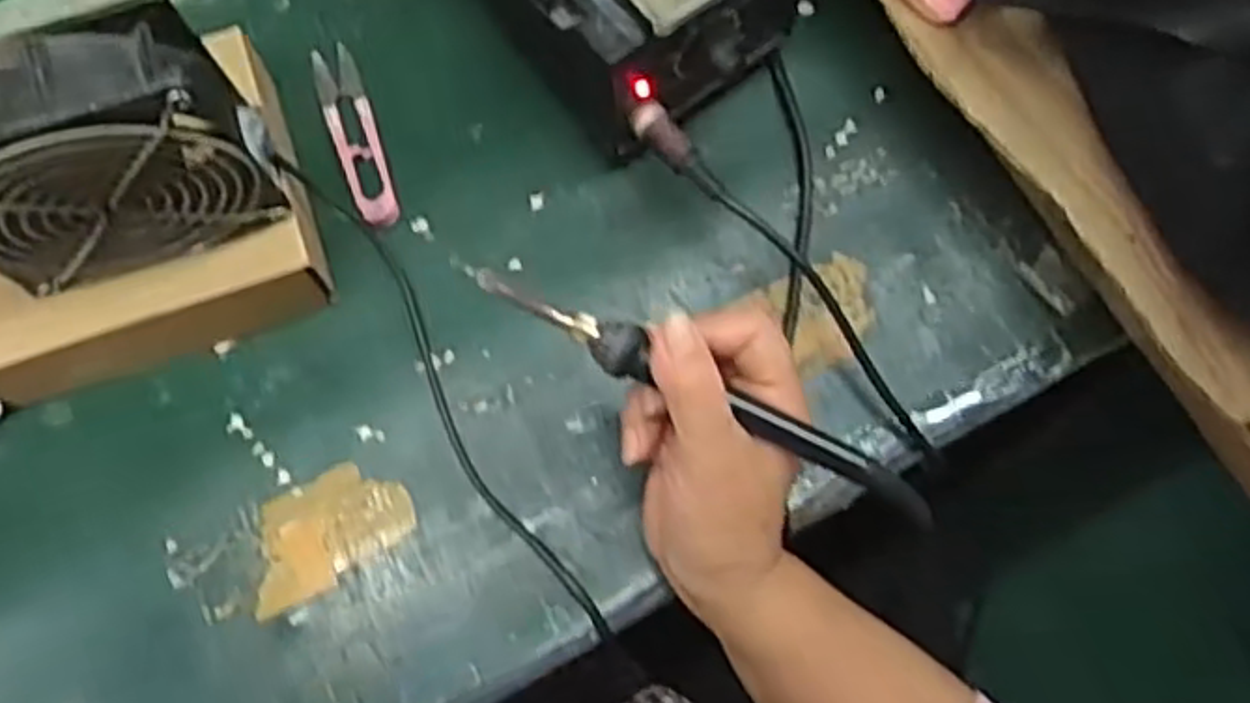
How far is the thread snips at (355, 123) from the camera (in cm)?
54.0
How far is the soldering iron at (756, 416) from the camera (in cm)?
42.0
